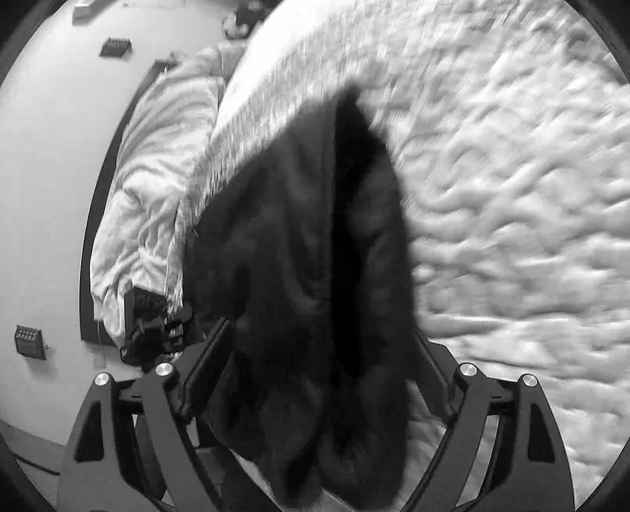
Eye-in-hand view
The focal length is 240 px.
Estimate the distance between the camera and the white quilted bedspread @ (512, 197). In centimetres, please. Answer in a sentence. The photo places the white quilted bedspread @ (512, 197) at a depth of 7.6 centimetres.
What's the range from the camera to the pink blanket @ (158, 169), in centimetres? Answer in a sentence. In camera coordinates, the pink blanket @ (158, 169) has a depth of 64.8 centimetres.
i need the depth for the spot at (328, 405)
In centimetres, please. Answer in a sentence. The camera is separated from the spot at (328, 405) by 12.9 centimetres.
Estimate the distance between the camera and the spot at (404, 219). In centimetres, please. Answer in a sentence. From the lens, the spot at (404, 219) is about 12.0 centimetres away.
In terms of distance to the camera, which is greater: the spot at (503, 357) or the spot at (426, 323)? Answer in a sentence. Between the spot at (503, 357) and the spot at (426, 323), the one lying at greater depth is the spot at (426, 323).
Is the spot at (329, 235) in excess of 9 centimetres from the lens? yes
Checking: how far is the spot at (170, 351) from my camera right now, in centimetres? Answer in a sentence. Measured from the camera, the spot at (170, 351) is 32.2 centimetres away.
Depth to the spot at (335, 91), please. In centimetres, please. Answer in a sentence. The depth of the spot at (335, 91) is 17.8 centimetres.
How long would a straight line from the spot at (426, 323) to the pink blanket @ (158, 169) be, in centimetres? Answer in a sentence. The vector from the spot at (426, 323) to the pink blanket @ (158, 169) has a length of 86.5 centimetres.
